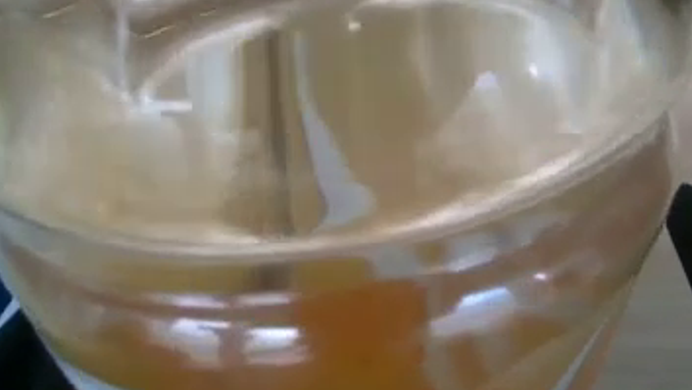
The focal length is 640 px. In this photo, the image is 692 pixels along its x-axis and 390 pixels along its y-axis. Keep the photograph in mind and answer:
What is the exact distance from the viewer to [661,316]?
0.777 feet

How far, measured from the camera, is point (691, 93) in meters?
0.372

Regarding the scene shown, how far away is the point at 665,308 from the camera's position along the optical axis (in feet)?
0.785

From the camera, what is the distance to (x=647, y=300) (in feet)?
0.797

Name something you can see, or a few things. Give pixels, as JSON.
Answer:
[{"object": "bottle", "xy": [302, 177]}]

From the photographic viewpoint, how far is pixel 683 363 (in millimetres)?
218
